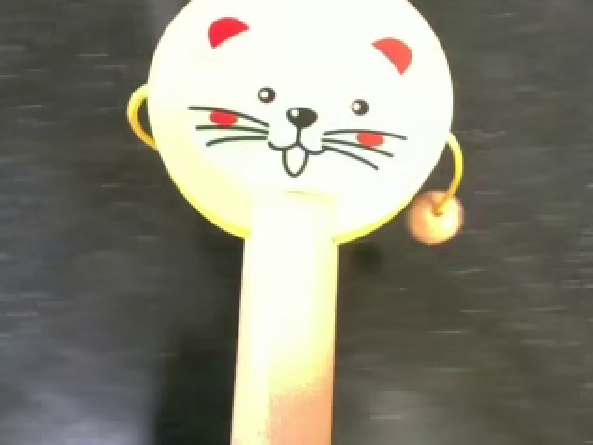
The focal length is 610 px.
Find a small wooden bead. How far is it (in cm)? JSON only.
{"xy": [433, 225], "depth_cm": 17.1}
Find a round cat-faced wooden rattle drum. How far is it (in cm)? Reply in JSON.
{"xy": [294, 92], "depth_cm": 9.9}
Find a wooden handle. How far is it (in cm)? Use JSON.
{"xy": [290, 251], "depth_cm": 9.3}
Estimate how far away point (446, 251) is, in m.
0.17
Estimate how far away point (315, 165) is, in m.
0.10
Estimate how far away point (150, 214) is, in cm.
16.6
